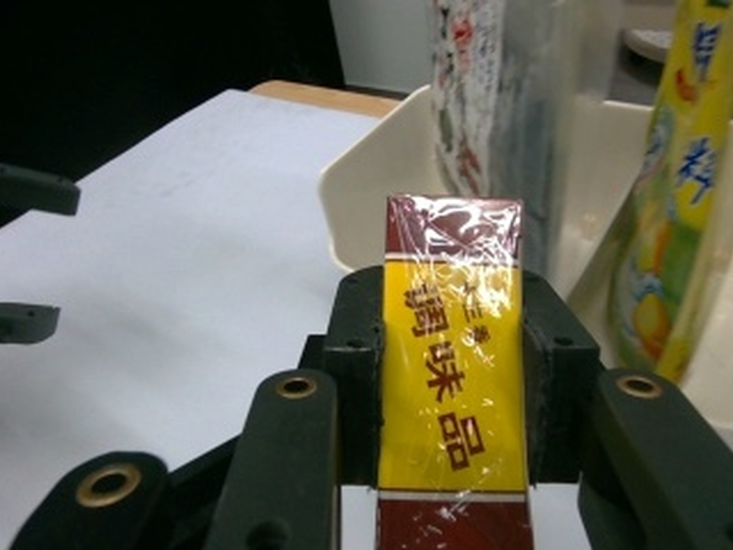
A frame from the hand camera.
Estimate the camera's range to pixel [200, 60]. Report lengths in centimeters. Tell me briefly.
134.2cm from the camera.
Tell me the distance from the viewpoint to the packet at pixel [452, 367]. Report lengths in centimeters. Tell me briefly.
Estimated at 8.4cm.
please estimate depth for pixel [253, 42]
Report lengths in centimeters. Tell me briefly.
144.5cm.
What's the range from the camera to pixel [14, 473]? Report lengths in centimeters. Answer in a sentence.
Its depth is about 28.6cm.
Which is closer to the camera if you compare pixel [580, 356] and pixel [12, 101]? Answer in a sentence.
Pixel [580, 356] is the nearer one.
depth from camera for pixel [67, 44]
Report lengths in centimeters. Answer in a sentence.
That's 106.5cm.
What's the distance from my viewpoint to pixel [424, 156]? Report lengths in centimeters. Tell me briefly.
Depth: 33.3cm.
